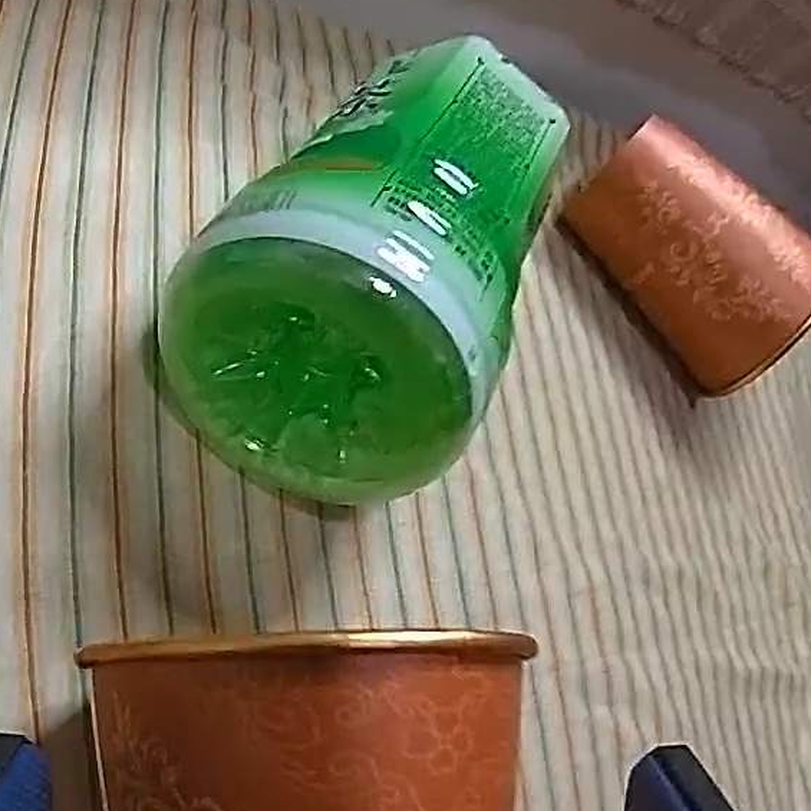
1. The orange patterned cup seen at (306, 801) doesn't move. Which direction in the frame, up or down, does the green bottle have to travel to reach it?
down
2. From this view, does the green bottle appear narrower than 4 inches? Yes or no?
Yes.
